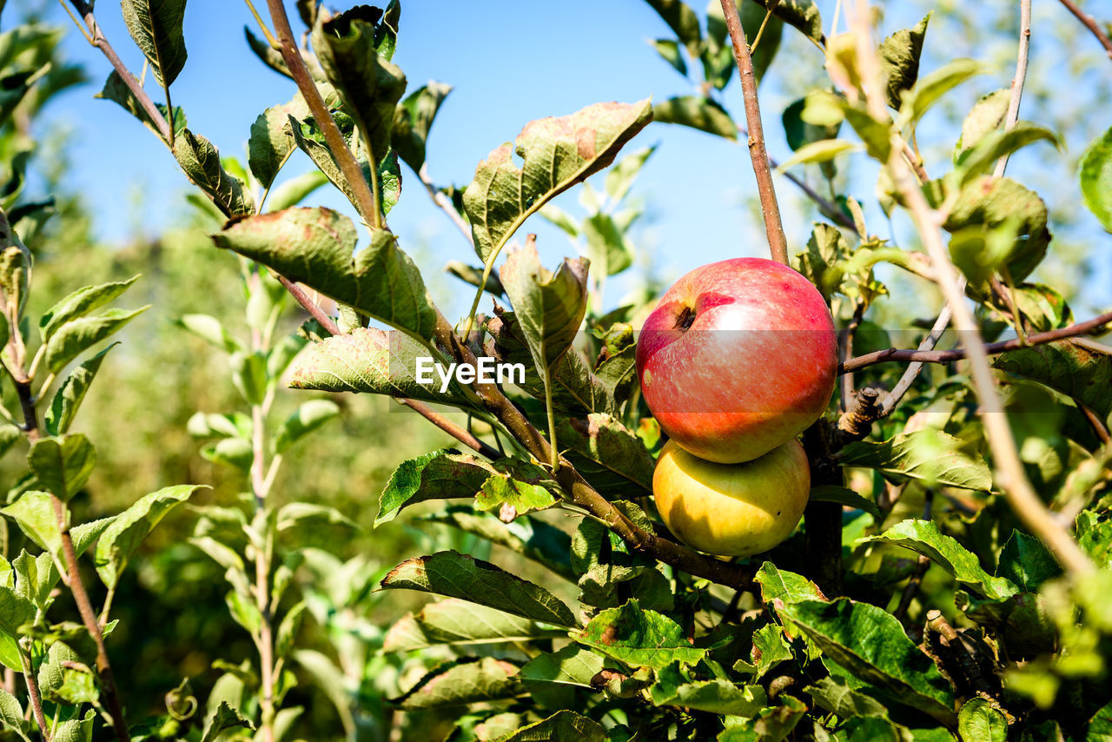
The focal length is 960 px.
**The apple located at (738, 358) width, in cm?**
Around 7.9 cm

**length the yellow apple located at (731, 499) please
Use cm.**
Around 6.1 cm

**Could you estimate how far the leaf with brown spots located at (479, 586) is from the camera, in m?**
Around 0.396 m

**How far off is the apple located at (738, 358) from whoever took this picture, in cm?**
Around 38.6 cm

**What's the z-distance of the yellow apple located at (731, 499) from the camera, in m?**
Around 0.389 m

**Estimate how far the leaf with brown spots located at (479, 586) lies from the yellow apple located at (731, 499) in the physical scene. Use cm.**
Around 11.0 cm

